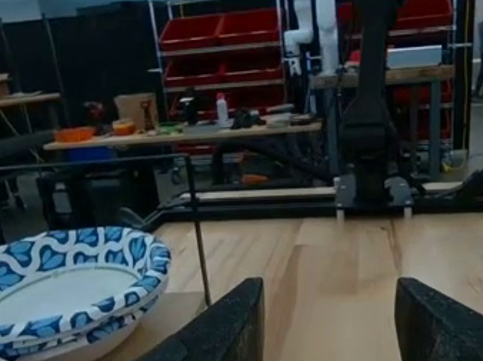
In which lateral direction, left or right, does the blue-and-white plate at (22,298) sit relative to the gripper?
left

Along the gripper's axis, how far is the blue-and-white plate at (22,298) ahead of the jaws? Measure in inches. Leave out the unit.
10.2

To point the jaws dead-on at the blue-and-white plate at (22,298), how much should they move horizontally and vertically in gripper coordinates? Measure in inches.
10.0 left / 5.7 down

